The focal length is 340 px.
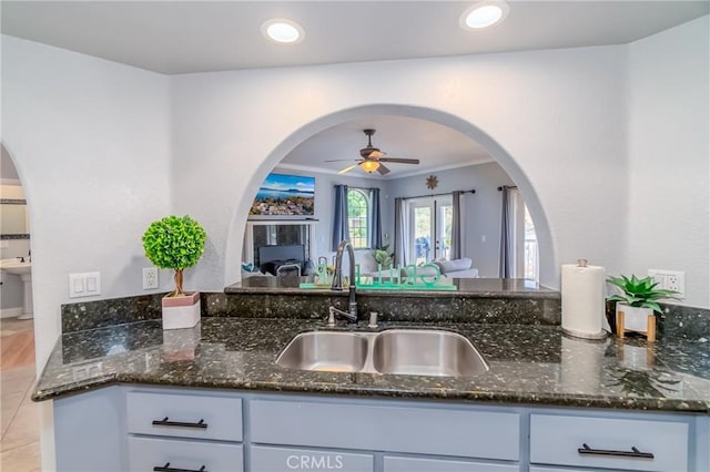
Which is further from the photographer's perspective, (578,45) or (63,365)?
(578,45)

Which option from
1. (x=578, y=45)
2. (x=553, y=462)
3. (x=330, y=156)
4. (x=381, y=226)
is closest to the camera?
(x=553, y=462)

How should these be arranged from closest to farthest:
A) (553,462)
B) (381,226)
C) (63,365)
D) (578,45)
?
(553,462)
(63,365)
(578,45)
(381,226)

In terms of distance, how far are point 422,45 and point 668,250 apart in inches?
55.4

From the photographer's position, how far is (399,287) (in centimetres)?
177

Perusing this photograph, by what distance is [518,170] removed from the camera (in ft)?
5.37

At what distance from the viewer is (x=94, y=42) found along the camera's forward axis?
1.48 m

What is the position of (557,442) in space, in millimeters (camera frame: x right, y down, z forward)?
(602, 615, 998)

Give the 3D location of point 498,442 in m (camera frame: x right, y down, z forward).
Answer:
(0.43, 0.62, 1.01)

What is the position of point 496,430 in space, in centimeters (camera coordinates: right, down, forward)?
(43, 59, 101)

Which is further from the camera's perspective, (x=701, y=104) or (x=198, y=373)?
(x=701, y=104)

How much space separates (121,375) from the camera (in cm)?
112

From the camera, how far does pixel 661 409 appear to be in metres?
0.94

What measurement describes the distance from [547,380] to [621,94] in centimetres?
136

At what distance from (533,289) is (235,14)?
70.7 inches

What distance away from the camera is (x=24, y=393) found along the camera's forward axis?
9.20 ft

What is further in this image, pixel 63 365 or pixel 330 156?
pixel 330 156

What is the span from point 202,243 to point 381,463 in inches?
48.6

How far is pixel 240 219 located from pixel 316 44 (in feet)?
3.12

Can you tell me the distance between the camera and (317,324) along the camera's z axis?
1.68 meters

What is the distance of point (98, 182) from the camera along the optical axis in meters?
1.62

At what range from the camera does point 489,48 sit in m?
1.56

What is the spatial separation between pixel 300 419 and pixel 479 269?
578 cm
